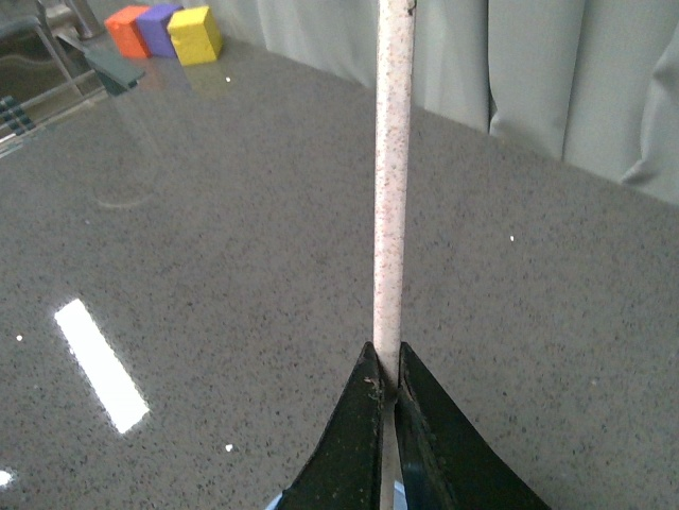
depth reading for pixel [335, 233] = 0.396 m
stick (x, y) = [392, 191]
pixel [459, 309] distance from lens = 0.325 m
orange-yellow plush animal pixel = Orange-yellow plush animal not found
